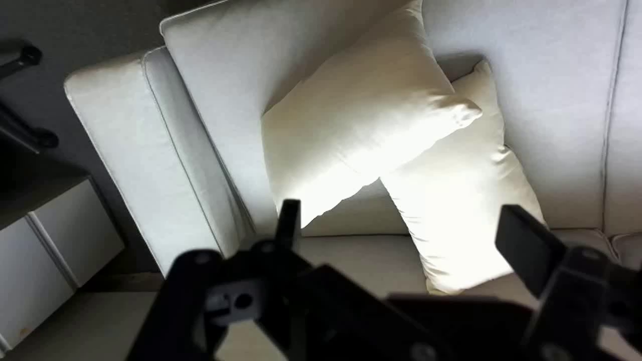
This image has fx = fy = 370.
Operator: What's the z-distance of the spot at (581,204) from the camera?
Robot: about 81.2 centimetres
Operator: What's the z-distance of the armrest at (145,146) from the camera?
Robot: about 87.6 centimetres
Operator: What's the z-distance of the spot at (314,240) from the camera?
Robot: about 101.3 centimetres
